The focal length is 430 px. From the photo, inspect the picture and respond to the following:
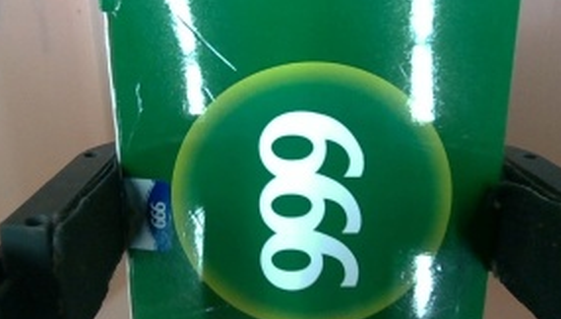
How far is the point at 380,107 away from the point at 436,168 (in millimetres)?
16

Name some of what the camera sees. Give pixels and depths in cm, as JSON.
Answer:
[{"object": "glossy green carton", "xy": [310, 97], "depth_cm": 7.8}]

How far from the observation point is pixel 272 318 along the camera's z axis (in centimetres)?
8.9

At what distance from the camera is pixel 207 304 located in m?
0.089

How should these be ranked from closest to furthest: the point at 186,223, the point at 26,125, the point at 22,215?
the point at 22,215, the point at 186,223, the point at 26,125

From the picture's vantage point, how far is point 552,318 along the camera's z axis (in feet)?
0.245

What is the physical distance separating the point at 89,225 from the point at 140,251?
0.017 m

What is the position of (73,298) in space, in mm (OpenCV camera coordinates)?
(-34, 23, 70)

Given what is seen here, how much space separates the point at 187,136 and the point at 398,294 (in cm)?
5.2

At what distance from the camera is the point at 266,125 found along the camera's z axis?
7.9 centimetres

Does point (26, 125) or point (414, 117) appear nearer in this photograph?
point (414, 117)

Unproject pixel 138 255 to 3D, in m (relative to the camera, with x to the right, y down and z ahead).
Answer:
(-0.029, 0.020, 0.088)

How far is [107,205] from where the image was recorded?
7.9 cm

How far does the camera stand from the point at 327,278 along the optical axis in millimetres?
87

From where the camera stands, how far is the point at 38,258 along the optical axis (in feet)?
0.210

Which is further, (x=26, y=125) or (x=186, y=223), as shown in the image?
(x=26, y=125)

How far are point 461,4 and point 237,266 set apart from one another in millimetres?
64

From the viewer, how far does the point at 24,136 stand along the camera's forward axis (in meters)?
0.185
